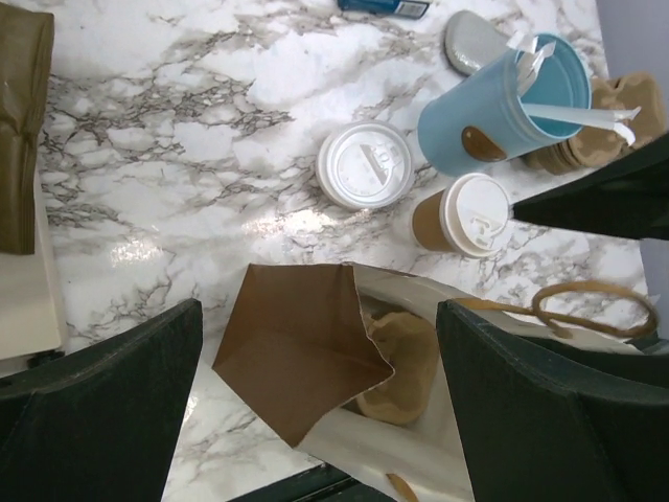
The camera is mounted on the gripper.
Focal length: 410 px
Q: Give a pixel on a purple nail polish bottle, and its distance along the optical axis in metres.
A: I can't answer that: there isn't a purple nail polish bottle in the photo.
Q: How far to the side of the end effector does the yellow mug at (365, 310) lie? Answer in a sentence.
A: I can't find the yellow mug in this picture.
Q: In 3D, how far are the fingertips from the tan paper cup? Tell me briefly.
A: About 0.299 m straight-line.
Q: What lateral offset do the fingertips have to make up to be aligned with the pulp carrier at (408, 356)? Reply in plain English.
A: 0.077 m to the right to line up with the pulp carrier at (408, 356).
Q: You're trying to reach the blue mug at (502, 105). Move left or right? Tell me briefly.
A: Going by the photo, right.
